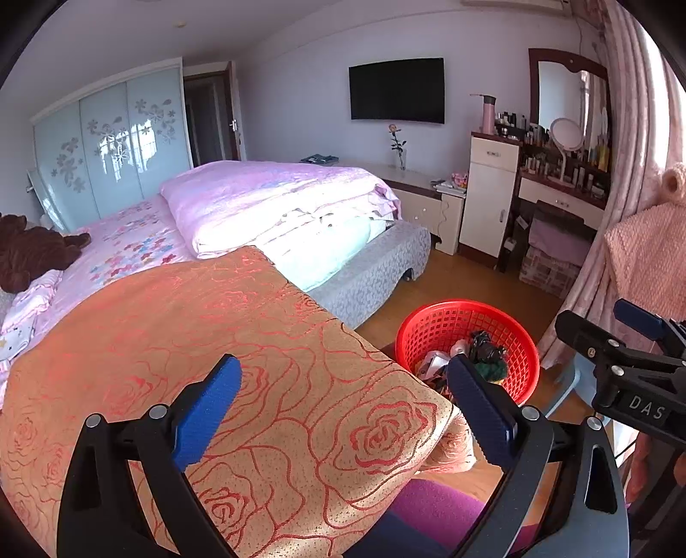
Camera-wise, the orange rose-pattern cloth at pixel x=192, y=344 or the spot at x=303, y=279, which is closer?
The orange rose-pattern cloth at pixel x=192, y=344.
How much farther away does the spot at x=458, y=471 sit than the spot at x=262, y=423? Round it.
10 centimeters.
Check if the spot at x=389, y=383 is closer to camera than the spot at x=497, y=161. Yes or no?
Yes.
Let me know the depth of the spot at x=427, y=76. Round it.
138 centimeters.
